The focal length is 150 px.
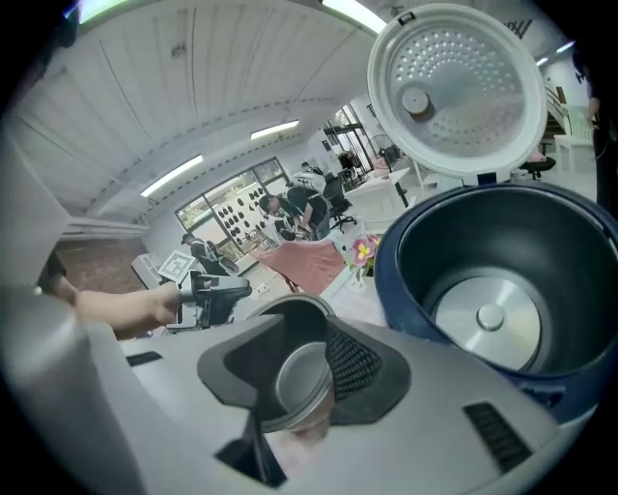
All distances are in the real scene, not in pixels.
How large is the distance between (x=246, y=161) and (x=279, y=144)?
4.003 feet

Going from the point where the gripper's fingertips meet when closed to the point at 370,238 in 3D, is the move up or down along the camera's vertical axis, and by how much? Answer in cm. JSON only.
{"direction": "up", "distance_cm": 6.8}

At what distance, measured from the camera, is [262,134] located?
2.511 metres

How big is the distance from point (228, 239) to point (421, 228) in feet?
14.661

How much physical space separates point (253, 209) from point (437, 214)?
4450 millimetres

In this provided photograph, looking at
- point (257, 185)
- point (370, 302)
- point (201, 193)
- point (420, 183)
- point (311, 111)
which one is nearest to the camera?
point (370, 302)

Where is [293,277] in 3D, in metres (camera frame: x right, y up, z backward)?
(-0.136, -0.290, -1.264)

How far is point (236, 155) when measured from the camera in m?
3.371

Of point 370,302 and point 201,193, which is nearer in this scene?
point 370,302

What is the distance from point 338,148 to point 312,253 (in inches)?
203.09

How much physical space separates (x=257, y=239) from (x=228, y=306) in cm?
410.8

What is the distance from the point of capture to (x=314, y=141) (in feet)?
14.842

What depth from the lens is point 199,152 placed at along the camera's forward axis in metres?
2.182

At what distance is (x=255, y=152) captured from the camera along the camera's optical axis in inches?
149.62

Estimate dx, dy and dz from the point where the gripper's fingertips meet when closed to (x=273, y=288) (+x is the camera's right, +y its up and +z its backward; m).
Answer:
(-0.603, -0.710, -2.360)

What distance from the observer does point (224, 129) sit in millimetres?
2009

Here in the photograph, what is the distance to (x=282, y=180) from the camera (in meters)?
4.384

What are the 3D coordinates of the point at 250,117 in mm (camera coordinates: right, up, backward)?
(-1097, 2419, -2130)

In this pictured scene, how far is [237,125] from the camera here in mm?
2118

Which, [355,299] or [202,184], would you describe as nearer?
[355,299]

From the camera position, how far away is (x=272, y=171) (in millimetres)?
4206

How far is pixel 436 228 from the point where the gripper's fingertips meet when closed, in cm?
20.3

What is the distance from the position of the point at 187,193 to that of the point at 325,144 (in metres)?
4.759

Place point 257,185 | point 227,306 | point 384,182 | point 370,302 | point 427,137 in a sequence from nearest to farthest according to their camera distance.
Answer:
point 427,137 < point 227,306 < point 370,302 < point 384,182 < point 257,185

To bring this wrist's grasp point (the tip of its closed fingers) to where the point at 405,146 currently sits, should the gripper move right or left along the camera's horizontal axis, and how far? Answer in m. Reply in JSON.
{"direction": "right", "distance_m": 0.163}

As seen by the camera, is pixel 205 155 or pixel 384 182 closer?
pixel 384 182

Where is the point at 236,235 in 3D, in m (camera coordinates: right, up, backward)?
(-2.097, 0.281, -3.967)
